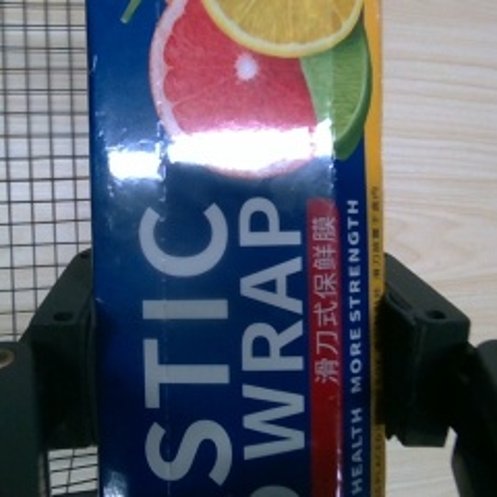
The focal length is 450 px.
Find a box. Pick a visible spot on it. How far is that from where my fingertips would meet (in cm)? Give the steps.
Where the fingertips would meet: pixel (225, 278), depth ≈ 11.4 cm
Box: pixel (237, 112), depth ≈ 7.4 cm
Ahead = object depth − fingertip depth = 7.4 − 11.4 = -4.0 cm
Right of the fingertips ≈ -0.1 cm
Down from the fingertips ≈ -3.0 cm
Distance = √(ahead² + right² + down²) = √((-4.0)² + (-0.1)² + (-3.0)²) = 5.0 cm
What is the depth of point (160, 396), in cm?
7.4
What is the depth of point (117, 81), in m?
0.07
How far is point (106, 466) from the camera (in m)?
0.07
